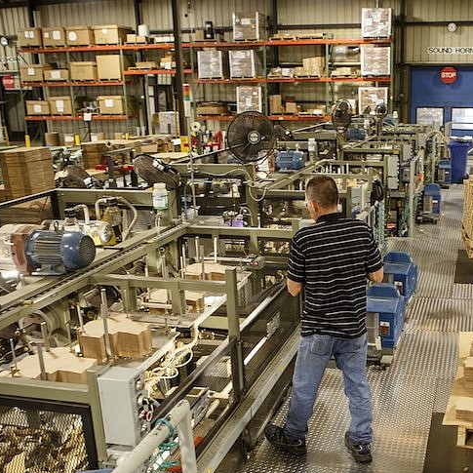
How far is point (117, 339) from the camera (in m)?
3.16
